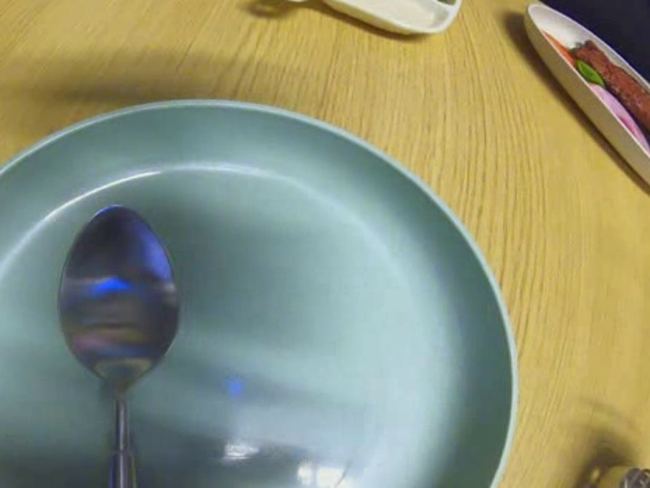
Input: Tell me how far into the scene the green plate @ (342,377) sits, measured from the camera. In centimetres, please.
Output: Roughly 15.2 cm from the viewpoint.
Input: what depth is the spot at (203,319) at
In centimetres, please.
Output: 14.6 cm, roughly.
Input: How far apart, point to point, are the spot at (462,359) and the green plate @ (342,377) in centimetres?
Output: I get 4.8 cm.
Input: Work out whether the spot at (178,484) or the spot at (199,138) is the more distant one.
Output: That's the spot at (199,138).
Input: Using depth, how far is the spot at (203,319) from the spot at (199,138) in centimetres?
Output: About 7.4 cm.
